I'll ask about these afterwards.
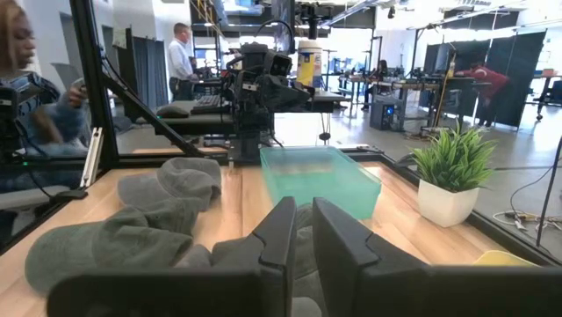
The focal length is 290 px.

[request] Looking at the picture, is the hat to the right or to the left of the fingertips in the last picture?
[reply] left
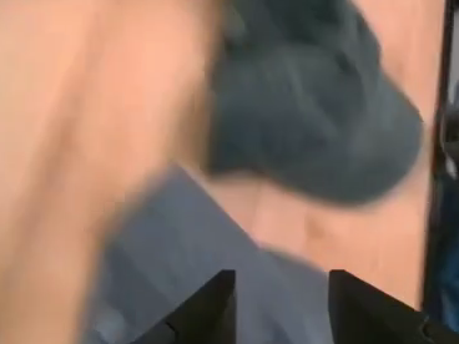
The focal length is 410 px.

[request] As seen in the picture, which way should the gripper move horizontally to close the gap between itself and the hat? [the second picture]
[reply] right
